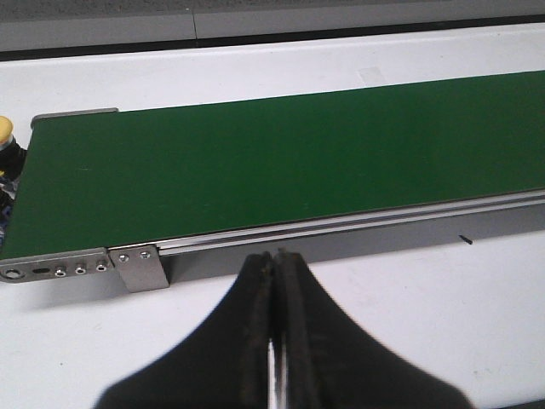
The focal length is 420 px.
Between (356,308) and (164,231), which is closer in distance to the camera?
(164,231)

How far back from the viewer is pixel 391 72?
56.0 centimetres

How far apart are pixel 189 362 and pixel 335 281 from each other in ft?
1.044

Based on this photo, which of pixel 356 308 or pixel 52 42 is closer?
pixel 356 308

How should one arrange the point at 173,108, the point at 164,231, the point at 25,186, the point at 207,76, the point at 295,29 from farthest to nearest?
the point at 295,29 > the point at 207,76 > the point at 173,108 > the point at 25,186 > the point at 164,231

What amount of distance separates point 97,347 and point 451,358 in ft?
0.919

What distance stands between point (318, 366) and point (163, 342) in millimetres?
302

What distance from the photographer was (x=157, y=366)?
6.5cm

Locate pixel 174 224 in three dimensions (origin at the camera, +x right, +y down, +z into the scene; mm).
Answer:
(-76, 30, 322)

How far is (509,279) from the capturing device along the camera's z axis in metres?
0.377

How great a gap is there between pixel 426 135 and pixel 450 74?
0.221 m

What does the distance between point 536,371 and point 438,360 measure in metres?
0.077

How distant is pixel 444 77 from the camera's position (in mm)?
555

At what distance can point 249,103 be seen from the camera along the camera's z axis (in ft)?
1.348

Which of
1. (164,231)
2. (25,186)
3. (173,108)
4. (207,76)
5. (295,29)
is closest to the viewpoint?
(164,231)

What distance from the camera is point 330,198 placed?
34.1cm

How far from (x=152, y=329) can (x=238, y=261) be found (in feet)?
0.301

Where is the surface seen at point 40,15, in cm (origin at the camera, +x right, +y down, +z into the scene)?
(-28.9, -21.1, 52.3)

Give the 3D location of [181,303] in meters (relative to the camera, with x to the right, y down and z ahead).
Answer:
(-0.078, 0.100, 0.356)

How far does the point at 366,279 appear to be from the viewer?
0.374 metres

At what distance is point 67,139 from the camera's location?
1.233 feet

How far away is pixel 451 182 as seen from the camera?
352 mm

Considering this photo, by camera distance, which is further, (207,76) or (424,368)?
(207,76)
